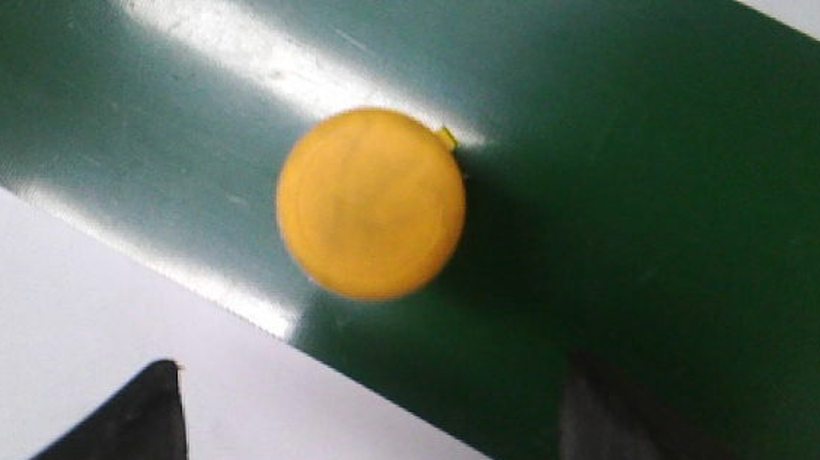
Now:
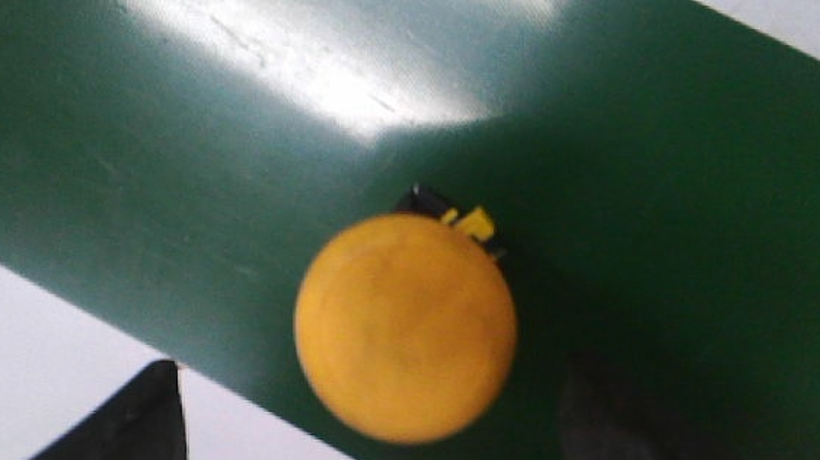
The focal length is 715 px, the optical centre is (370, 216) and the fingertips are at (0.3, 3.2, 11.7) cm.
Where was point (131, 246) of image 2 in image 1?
[133, 177]
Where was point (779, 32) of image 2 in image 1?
[762, 7]
